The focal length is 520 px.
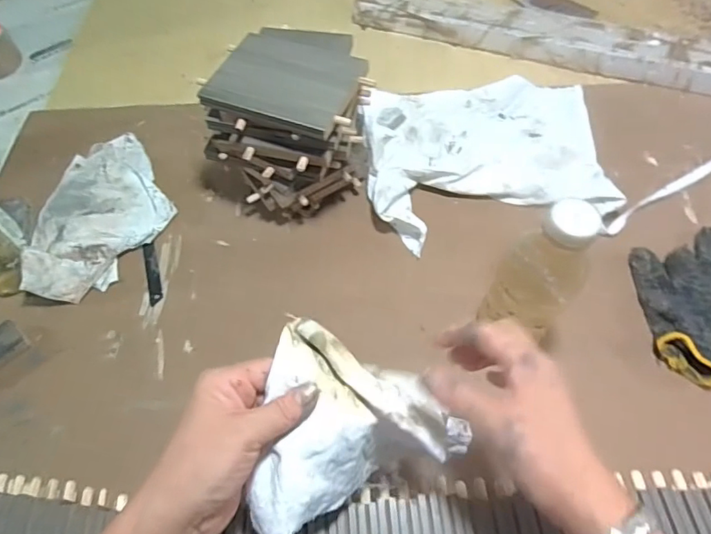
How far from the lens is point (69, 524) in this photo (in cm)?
38.8

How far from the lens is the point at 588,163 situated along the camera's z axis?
0.68 m

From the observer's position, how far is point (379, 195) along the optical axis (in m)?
0.64

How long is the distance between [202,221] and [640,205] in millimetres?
560

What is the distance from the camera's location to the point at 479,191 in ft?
2.21

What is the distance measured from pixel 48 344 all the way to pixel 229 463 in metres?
0.41

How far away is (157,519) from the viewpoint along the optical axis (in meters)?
0.28

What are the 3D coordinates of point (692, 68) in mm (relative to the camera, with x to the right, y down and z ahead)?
(483, -287, 762)

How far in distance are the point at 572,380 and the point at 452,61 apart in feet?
1.83

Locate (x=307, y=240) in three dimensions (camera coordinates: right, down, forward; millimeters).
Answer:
(-63, -35, 662)

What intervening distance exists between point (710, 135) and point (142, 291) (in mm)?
786

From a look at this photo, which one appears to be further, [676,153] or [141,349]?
[676,153]

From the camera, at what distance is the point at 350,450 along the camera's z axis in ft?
1.14

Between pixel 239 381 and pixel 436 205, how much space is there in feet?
1.30

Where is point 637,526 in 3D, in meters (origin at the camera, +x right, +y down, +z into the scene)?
(0.143, 0.132, 0.278)

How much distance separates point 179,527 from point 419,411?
165 millimetres

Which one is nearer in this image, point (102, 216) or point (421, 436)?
point (421, 436)

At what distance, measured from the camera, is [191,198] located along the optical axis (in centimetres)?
69.5

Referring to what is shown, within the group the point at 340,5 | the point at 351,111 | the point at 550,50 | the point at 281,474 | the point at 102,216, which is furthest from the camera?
the point at 340,5

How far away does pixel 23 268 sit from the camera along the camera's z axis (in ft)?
1.89

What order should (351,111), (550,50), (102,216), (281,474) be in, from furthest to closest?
(550,50) → (102,216) → (351,111) → (281,474)

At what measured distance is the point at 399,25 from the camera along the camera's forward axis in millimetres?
864

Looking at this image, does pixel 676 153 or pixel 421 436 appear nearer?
pixel 421 436
